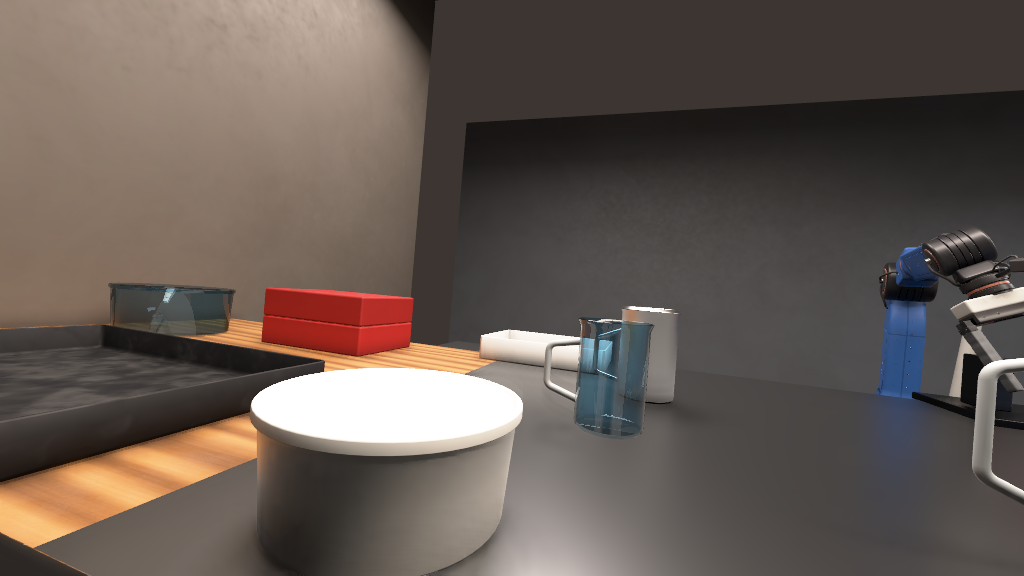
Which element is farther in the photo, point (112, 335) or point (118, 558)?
point (112, 335)

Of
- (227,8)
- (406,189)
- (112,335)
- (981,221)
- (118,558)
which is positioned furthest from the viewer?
(981,221)

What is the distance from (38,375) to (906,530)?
3.466ft

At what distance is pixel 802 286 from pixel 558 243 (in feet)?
7.017

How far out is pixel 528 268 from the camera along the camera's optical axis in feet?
13.606

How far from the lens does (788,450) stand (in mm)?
534

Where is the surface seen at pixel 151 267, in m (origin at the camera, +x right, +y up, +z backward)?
(-1.081, 0.062, -1.205)

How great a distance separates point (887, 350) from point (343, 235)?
2.160 metres

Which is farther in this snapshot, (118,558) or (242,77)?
(242,77)

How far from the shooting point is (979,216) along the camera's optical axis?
3.057 metres

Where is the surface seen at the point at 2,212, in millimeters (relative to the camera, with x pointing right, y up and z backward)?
(-1166, 173, -920)

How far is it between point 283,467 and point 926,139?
4675 mm

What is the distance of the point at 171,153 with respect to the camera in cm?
123.3

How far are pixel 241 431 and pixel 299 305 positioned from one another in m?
0.591

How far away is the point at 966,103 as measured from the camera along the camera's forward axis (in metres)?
3.103

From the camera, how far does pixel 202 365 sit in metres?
0.704

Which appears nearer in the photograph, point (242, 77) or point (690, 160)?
point (242, 77)

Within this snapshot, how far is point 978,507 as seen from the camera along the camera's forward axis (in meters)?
0.410

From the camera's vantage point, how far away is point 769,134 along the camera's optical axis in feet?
11.517

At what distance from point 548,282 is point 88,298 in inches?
132.25

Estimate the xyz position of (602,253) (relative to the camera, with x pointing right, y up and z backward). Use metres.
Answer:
(0.883, 0.337, -3.920)

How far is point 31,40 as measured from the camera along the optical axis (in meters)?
0.942

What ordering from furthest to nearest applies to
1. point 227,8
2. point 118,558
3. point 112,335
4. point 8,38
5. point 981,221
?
point 981,221, point 227,8, point 8,38, point 112,335, point 118,558
